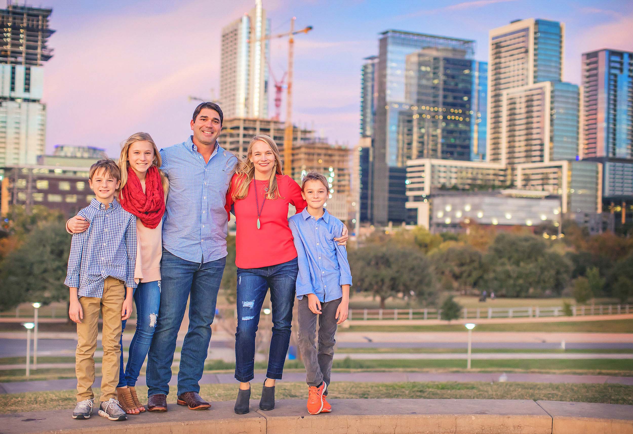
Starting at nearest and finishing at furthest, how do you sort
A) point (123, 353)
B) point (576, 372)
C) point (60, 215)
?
point (576, 372), point (123, 353), point (60, 215)

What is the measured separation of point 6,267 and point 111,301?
126ft

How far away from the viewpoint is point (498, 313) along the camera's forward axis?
46.9 meters

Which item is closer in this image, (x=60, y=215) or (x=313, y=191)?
(x=313, y=191)

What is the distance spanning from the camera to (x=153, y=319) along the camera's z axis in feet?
13.9

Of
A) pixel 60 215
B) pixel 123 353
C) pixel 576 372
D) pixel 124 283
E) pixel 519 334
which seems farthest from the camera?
pixel 60 215

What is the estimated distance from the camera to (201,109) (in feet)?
14.7

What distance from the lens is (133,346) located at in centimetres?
430

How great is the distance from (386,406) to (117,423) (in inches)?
75.4

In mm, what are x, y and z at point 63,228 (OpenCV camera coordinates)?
(-17284, 804, 41156)

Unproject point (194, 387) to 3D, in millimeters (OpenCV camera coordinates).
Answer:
(-901, 1254, 4438)

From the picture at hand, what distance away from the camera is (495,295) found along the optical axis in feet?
192

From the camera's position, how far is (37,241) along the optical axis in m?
38.8

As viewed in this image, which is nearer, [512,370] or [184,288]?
[184,288]

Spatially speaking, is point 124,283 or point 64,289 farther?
point 64,289

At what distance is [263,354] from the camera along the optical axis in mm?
26703

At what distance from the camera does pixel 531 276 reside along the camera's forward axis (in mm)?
53719

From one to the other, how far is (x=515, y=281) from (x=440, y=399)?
174ft

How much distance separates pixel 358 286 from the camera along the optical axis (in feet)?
152

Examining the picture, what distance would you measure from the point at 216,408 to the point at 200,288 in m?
0.88

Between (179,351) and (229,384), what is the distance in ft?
64.4

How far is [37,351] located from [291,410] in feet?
85.5

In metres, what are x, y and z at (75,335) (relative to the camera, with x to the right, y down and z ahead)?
(-12.78, 6.33, 32.00)
